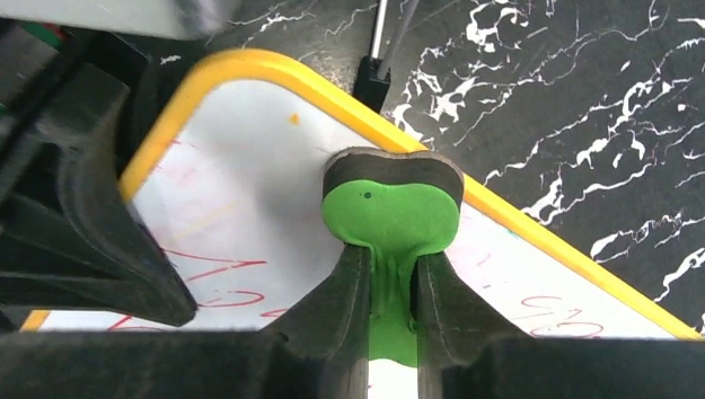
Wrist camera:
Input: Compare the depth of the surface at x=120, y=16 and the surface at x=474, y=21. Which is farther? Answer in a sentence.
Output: Between the surface at x=120, y=16 and the surface at x=474, y=21, the greater distance from the camera belongs to the surface at x=474, y=21.
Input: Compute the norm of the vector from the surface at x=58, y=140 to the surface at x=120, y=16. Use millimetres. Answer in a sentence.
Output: The 3D distance between the surface at x=58, y=140 and the surface at x=120, y=16 comes to 39mm.
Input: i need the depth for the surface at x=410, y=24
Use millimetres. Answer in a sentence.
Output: The surface at x=410, y=24 appears at a camera distance of 310mm.
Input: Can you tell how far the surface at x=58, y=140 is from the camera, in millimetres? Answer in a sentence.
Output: The z-distance from the camera to the surface at x=58, y=140 is 105mm.
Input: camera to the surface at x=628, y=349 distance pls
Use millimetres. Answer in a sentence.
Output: The picture puts the surface at x=628, y=349 at a depth of 33mm.
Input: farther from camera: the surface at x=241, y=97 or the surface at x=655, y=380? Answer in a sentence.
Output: Out of the surface at x=241, y=97 and the surface at x=655, y=380, the one further from the camera is the surface at x=241, y=97.
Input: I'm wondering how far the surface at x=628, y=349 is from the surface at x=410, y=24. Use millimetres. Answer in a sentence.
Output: Taking depth into account, the surface at x=410, y=24 and the surface at x=628, y=349 are 304mm apart.
